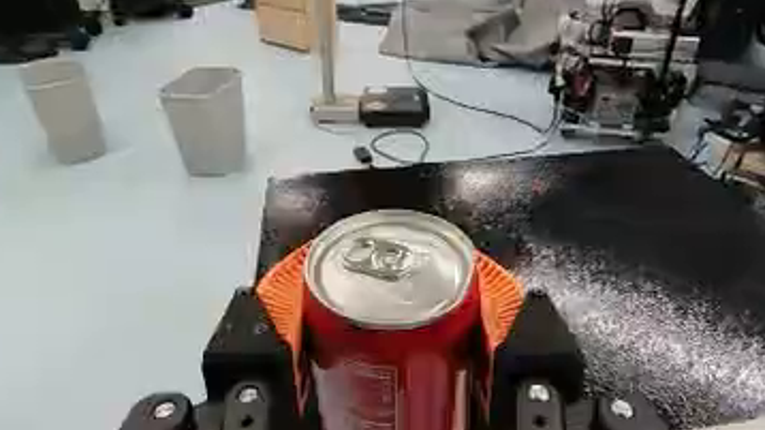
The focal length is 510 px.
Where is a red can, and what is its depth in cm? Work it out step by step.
Location: (381, 424)
Opposite edges: (313, 362), (469, 362)
Size in pixels = 469 − 313 = 156 px
True size ≈ 4.9 cm
Distance from the camera = focal length × true size / size in pixels = 510 × 4.9 / 156 = 16.0 cm
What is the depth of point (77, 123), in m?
2.174
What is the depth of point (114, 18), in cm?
443.8
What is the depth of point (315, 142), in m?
2.434
